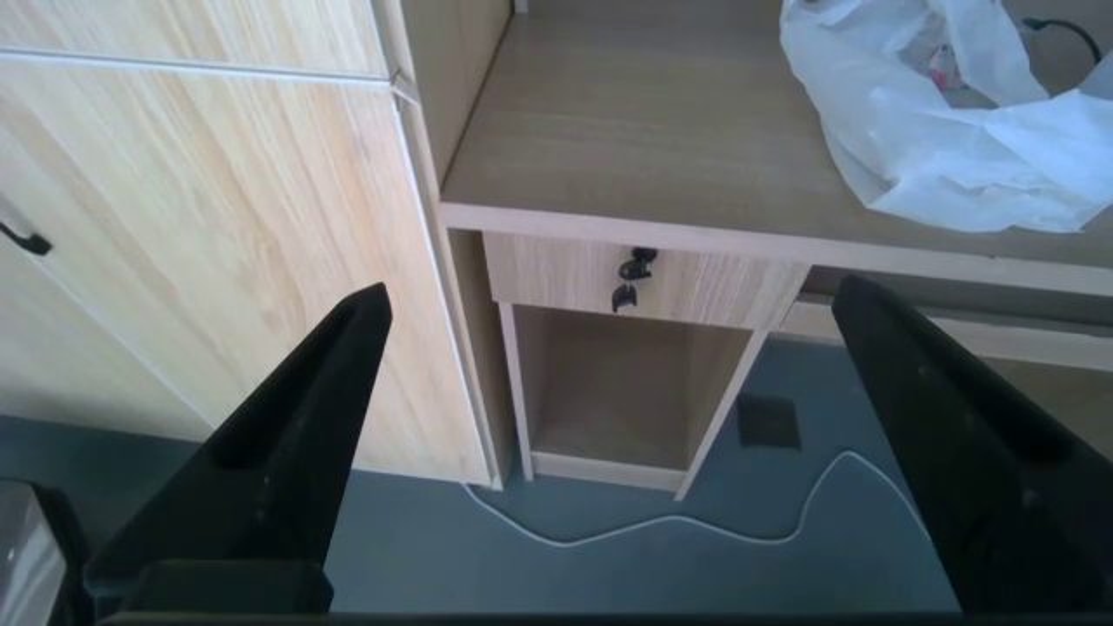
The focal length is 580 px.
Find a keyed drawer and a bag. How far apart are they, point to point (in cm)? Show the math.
Keyed drawer: at (717, 289), depth ≈ 51.8 cm
Bag: at (971, 155), depth ≈ 38.3 cm
Gap in the image plane ≈ 15.4 cm
Depth gap = 51.8 - 38.3 = 13.5 cm
Straight-line distance = √(gap in the image plane² + depth gap²) = √(15.4² + 13.5²) = 20.5 cm
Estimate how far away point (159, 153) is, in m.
0.435
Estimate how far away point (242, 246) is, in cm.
50.5
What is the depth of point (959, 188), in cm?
39.4
